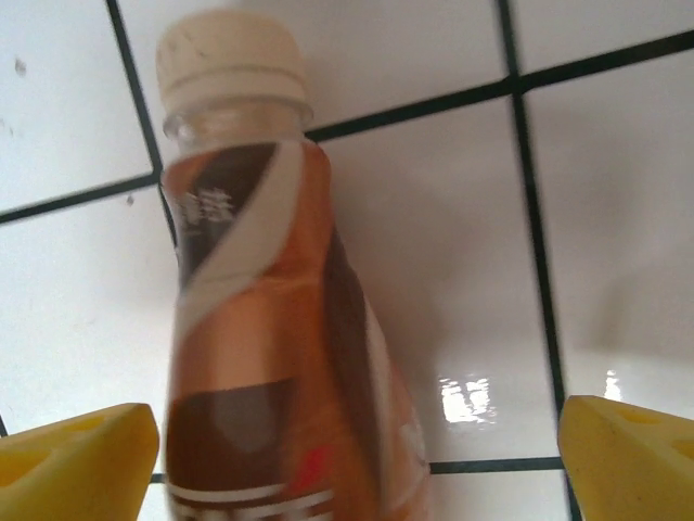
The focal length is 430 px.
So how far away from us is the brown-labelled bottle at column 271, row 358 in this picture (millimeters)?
80

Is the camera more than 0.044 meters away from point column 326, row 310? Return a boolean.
True

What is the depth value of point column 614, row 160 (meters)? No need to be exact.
0.10

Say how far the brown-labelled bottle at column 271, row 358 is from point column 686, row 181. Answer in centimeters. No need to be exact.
10

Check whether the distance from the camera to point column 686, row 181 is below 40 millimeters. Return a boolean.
False

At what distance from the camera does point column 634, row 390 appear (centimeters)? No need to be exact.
11

